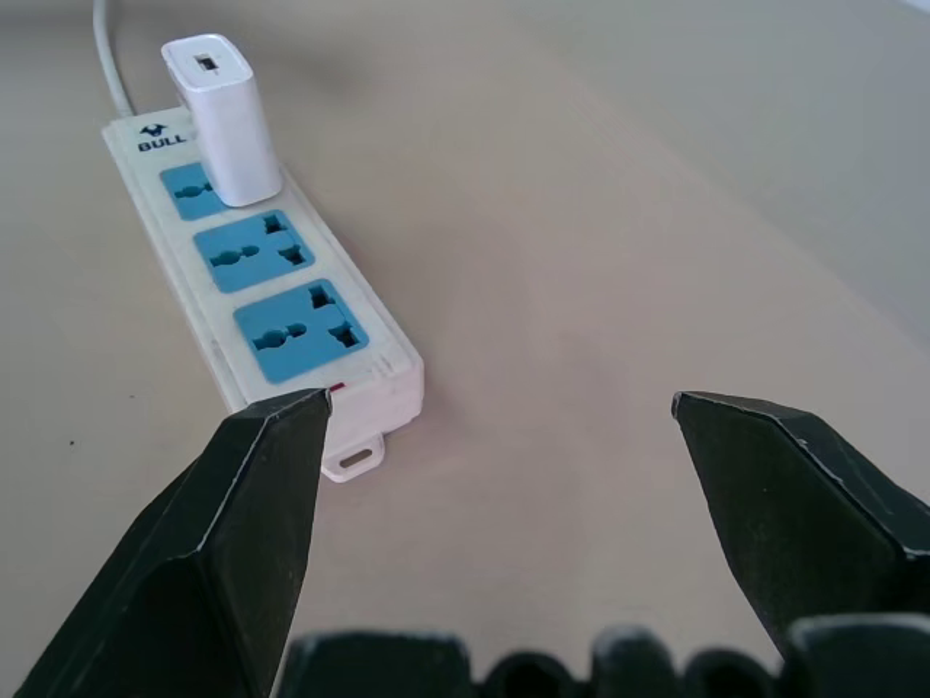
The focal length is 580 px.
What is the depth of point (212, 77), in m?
0.18
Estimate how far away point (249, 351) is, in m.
0.17
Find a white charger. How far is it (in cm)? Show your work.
Location: (211, 73)
Edges: (197, 128), (261, 104)
Size in pixels = sqrt((261 - 197)**2 + (128 - 104)**2) = 68 px
Actual size ~ 2.2 cm
Depth = focal length * actual size / size in pixels = 580 * 2.2 / 68 = 18.8 cm
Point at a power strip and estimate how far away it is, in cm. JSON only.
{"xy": [285, 319], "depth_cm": 17.7}
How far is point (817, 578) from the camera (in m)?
0.07
